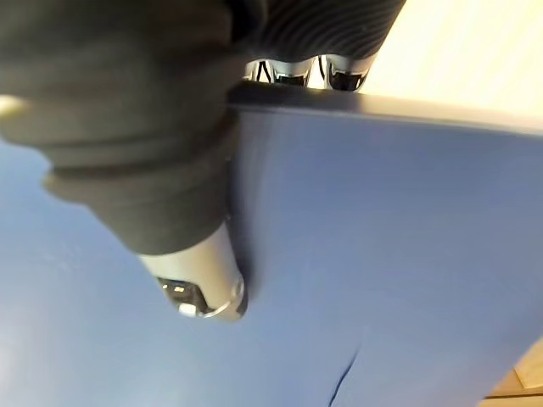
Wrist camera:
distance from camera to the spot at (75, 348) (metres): 0.100
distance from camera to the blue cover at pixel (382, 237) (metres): 0.088
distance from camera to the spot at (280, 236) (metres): 0.085
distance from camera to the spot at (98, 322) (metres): 0.094
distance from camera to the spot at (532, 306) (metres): 0.114
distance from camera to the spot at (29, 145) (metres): 0.044
